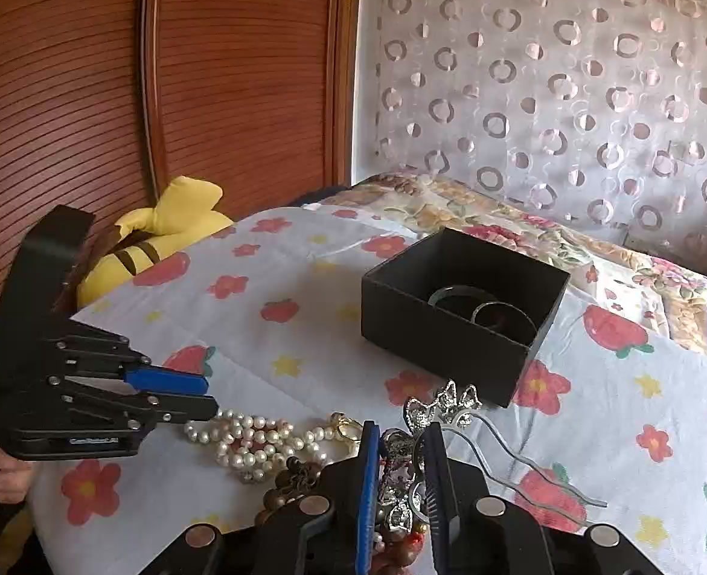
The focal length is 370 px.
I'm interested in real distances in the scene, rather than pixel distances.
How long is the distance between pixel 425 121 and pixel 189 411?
2162 millimetres

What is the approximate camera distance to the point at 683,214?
135.1 cm

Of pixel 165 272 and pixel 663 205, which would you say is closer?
pixel 165 272

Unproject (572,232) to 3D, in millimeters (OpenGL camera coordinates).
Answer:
(762, 219, -1150)

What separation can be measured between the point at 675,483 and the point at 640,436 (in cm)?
4.8

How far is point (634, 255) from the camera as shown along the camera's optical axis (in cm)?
102.3

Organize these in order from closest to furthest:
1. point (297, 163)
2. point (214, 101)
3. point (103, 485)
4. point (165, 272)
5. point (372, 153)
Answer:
point (103, 485) < point (165, 272) < point (214, 101) < point (297, 163) < point (372, 153)

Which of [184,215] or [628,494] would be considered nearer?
[628,494]

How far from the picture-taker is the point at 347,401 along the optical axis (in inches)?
9.52

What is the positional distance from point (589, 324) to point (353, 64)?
7.346 ft

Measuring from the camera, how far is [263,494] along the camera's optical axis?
0.18 meters

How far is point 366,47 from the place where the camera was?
6.441 feet

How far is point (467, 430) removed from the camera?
21.7cm

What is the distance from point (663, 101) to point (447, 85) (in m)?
1.19

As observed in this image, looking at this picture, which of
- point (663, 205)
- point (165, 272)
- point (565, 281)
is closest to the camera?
point (565, 281)

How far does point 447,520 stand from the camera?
0.07m

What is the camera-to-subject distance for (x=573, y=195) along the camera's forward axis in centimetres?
172.5

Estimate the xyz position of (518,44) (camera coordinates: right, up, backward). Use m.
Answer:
(0.792, 1.318, -1.508)

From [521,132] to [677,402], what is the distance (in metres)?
1.90

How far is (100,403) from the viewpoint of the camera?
15.4 cm

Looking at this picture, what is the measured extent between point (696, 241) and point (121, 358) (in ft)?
7.50

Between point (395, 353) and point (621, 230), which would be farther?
point (621, 230)

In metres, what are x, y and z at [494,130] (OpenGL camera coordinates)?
(0.739, 0.891, -1.821)
